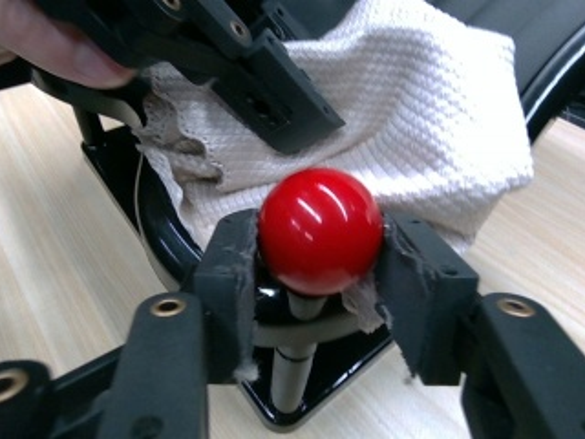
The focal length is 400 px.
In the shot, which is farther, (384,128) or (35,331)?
(35,331)

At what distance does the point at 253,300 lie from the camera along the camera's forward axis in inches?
3.13

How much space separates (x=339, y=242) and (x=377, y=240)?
0.01m

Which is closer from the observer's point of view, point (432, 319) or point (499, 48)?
point (432, 319)

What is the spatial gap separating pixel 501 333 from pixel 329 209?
38 mm

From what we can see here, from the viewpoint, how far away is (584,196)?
337 millimetres

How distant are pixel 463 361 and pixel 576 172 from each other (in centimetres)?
36.9

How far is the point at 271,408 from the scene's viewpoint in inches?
7.61

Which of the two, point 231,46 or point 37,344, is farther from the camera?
point 37,344

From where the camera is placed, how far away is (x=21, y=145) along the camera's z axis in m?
0.33

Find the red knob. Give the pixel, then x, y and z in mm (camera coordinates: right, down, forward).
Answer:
(319, 227), at (5, 2, 81)

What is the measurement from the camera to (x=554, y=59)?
0.14 meters

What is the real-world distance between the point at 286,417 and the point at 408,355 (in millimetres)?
132

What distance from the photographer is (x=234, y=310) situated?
7.1 cm

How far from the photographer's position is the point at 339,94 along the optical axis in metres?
0.13

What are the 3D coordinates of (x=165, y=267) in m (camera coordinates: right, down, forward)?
(-0.044, 0.017, 0.137)

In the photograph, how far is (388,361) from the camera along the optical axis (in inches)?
8.80

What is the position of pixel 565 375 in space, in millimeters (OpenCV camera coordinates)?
(37, 21, 53)
